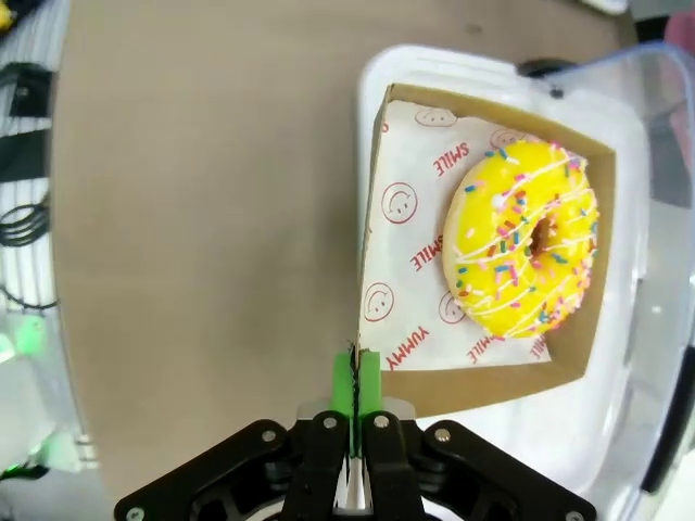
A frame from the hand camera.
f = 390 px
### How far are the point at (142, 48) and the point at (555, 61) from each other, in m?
Around 0.316 m.

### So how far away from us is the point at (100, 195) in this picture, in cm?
25.9 cm or so.

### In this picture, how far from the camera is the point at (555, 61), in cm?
About 23.4 cm.

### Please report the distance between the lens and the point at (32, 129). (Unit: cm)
34.5 cm, roughly.

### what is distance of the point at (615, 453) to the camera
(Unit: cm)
38.6 cm from the camera.

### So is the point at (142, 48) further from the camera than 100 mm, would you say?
Yes

